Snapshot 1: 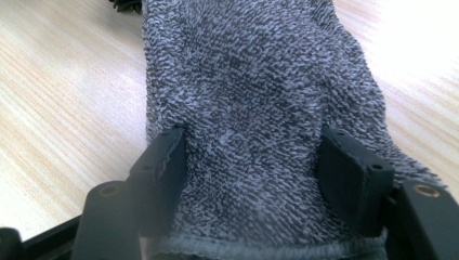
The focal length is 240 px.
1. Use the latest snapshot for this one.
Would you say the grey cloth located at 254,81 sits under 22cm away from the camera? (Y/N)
Y
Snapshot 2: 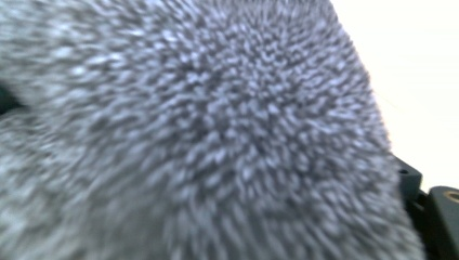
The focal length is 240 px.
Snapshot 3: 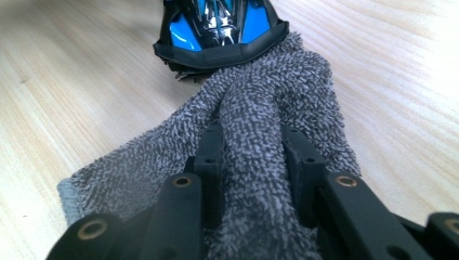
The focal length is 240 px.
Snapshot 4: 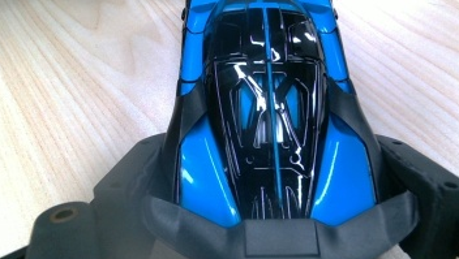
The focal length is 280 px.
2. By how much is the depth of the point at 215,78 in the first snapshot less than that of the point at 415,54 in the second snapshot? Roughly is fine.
4cm
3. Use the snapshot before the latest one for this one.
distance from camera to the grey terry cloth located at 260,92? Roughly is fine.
Approximately 9cm
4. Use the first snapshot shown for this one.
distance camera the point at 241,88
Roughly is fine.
Approximately 10cm
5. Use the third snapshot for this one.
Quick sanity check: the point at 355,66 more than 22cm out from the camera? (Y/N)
N
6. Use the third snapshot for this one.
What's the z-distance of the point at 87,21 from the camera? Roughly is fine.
Approximately 17cm
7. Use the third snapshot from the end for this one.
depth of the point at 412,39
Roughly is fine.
Approximately 15cm
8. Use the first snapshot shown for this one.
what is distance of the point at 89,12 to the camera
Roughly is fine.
Approximately 14cm
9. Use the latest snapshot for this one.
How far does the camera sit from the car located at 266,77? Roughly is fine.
Approximately 8cm
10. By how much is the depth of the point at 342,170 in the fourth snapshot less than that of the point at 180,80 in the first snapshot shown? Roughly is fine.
3cm
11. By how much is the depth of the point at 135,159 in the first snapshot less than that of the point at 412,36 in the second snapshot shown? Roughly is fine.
4cm
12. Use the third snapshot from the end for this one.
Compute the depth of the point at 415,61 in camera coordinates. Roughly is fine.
Approximately 14cm
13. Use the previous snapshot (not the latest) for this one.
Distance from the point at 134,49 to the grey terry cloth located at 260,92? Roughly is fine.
Approximately 11cm
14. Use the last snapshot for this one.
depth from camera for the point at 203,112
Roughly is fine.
Approximately 8cm
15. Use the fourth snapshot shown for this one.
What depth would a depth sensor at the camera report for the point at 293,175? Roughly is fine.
Approximately 7cm
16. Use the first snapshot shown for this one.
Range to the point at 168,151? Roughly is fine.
Approximately 8cm
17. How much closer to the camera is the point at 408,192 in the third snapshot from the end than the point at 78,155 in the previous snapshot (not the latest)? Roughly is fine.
6cm
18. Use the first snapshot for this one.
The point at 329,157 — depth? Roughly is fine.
Approximately 8cm
